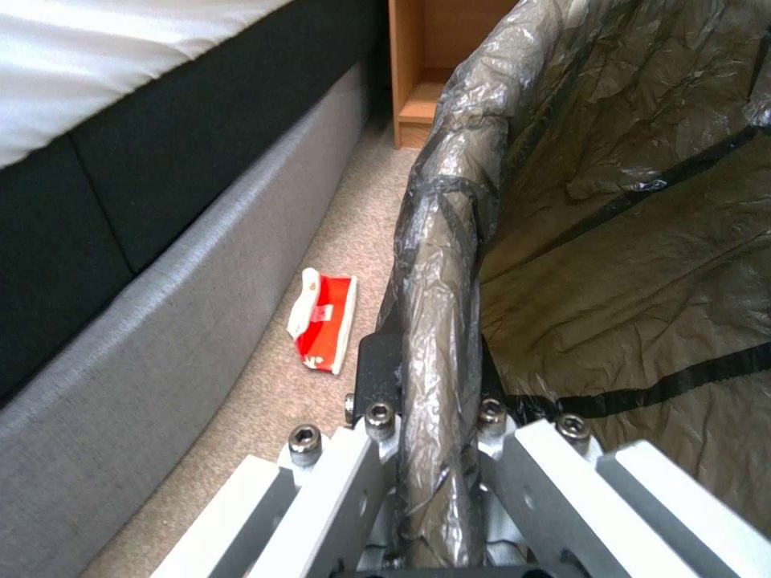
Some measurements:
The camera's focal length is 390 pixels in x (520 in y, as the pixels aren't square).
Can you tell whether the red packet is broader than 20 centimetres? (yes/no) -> No
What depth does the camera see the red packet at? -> ~63.9 centimetres
